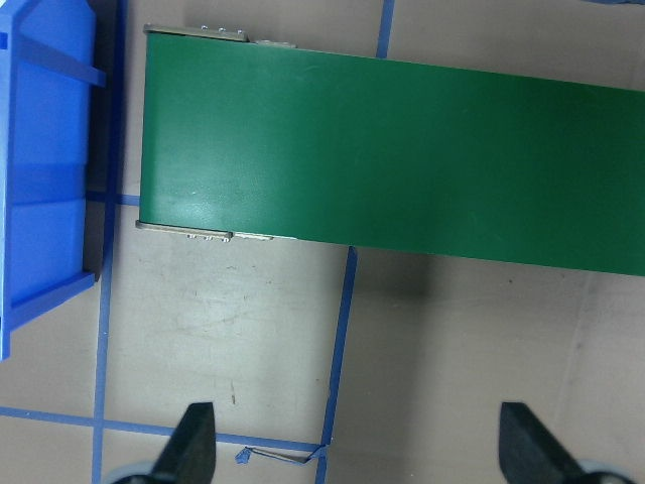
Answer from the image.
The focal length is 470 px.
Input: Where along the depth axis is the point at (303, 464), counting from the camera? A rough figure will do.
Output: The depth is 50 cm.
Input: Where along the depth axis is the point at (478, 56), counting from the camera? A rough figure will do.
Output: The depth is 43 cm.
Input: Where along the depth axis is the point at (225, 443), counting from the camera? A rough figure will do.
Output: The depth is 49 cm.
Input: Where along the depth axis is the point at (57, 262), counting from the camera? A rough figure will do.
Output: The depth is 41 cm.
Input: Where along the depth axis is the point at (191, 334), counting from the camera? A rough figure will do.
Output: The depth is 47 cm.
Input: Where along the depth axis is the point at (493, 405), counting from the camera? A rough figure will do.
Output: The depth is 49 cm.
